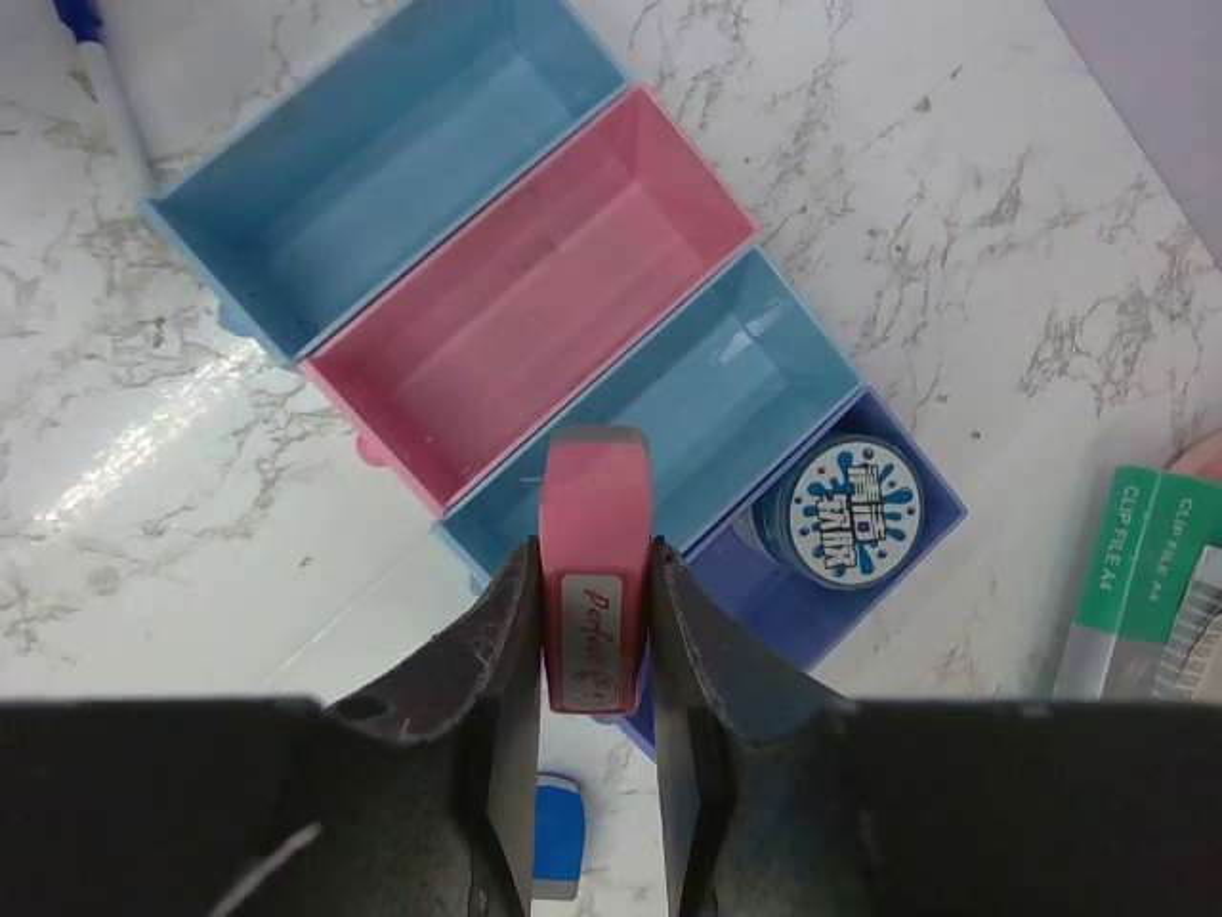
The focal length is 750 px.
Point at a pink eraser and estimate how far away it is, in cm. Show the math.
Pixel: (596, 507)
Edge pixels: (543, 570), (646, 570)
Apparent span = 646 − 543 = 103 px
True span ≈ 1.8 cm
Depth = focal length × true span / apparent span = 750 × 1.8 / 103 = 13.1 cm
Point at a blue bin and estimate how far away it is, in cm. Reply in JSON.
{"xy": [375, 161], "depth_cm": 33.2}
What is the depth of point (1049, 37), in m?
0.385
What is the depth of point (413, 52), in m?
0.294
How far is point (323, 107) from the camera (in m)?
0.281
